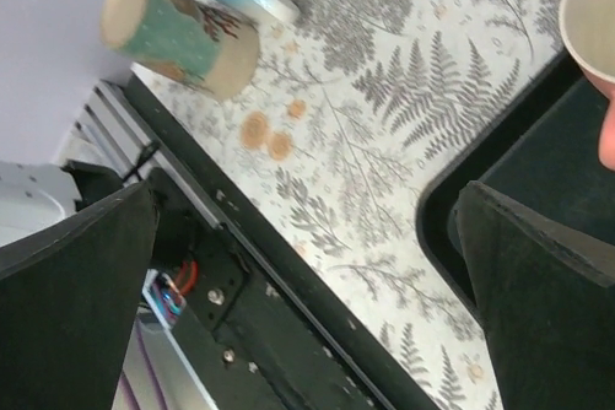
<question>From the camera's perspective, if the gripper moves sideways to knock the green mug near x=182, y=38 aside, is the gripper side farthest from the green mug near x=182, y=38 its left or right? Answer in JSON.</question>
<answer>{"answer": "right"}</answer>
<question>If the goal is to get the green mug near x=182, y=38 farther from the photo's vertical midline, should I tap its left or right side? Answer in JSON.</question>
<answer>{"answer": "right"}</answer>
